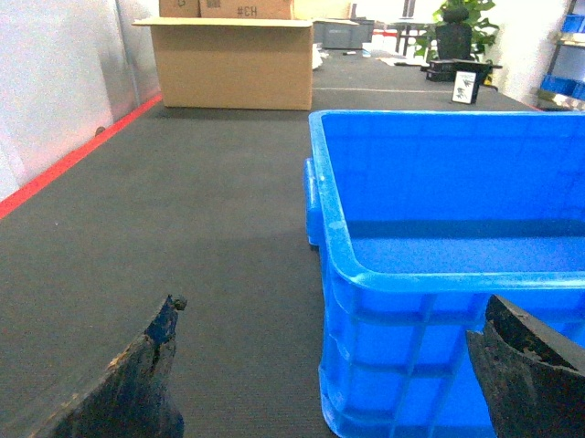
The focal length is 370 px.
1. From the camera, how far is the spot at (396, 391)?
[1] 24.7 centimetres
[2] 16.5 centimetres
1
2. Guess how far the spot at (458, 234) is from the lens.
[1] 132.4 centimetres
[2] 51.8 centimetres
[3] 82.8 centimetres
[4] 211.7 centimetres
2
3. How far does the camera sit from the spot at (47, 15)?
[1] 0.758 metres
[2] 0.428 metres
1
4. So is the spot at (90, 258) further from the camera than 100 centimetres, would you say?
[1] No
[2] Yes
1
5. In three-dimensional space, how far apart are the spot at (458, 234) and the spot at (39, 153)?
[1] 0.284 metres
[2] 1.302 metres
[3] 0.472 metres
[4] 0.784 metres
4
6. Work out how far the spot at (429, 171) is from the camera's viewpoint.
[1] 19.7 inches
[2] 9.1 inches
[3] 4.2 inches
1
